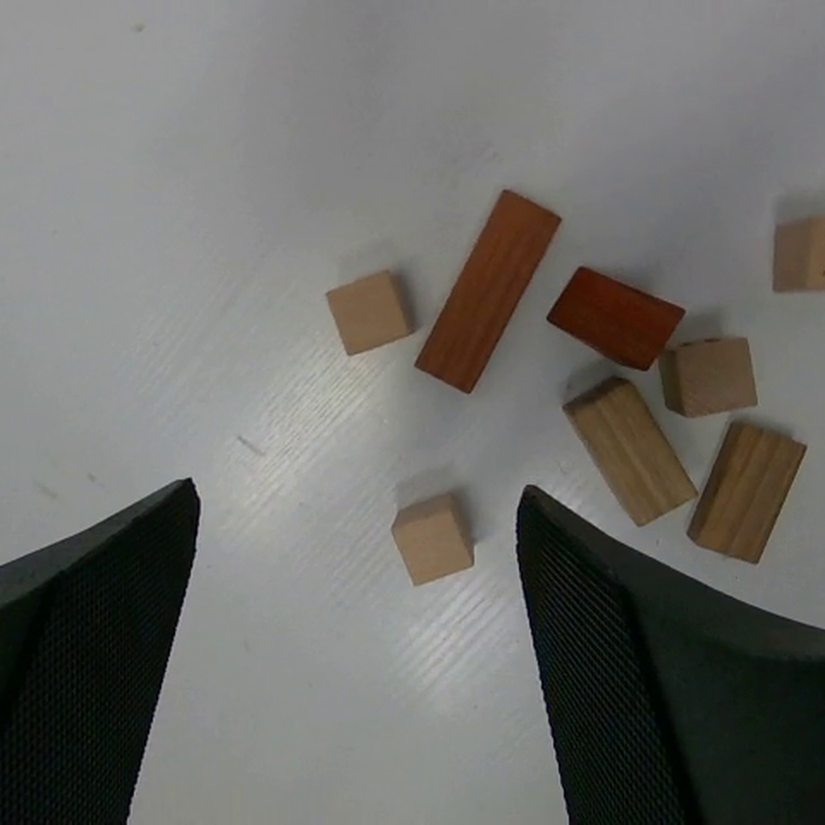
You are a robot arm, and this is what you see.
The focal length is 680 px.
Query: If arms enter from the left and right edges of the photo and the nearer arm always does the grasp, should the left arm take the tan block at x=612, y=420?
Result: no
Query: Which side of the tan block at x=612, y=420 do I nudge, left or right, so it ends up farther from the middle of the image?
Result: left
